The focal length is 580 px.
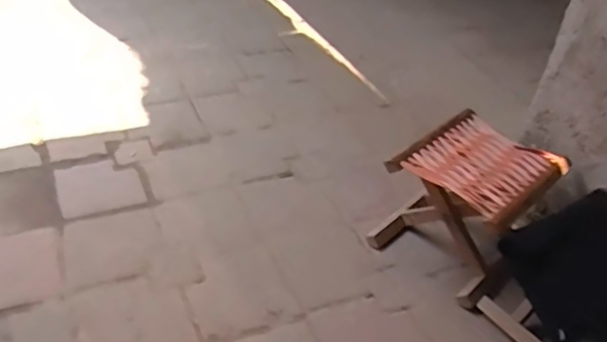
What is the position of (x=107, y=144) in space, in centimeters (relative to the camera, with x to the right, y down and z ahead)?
(-51.1, -6.9, 150.9)

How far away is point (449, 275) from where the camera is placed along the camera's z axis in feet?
4.152

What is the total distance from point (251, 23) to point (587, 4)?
1.278m

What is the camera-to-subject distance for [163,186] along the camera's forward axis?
1.391 metres

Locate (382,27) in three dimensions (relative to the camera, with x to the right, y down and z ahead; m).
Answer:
(0.314, -0.571, 2.312)

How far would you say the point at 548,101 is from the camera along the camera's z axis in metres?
1.313

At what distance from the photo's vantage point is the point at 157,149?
1514 millimetres

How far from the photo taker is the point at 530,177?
119.1cm

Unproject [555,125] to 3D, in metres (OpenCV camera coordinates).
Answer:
(0.573, -0.104, 1.320)

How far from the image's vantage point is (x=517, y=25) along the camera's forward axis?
97.69 inches

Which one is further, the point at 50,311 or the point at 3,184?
the point at 3,184

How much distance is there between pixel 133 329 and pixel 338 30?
153.5cm

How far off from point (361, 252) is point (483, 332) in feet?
0.974

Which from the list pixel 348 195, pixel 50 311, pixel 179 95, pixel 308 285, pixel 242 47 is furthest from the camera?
pixel 242 47

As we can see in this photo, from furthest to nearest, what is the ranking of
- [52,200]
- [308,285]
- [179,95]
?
1. [179,95]
2. [52,200]
3. [308,285]

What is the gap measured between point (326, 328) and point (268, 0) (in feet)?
5.490

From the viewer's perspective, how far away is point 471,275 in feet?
4.129

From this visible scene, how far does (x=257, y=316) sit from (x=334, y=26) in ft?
4.813

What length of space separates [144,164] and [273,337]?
613mm

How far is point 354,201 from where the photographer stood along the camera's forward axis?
144.8cm

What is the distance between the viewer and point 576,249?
99.9 centimetres

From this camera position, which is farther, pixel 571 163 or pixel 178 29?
pixel 178 29

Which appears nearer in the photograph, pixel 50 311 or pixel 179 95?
pixel 50 311
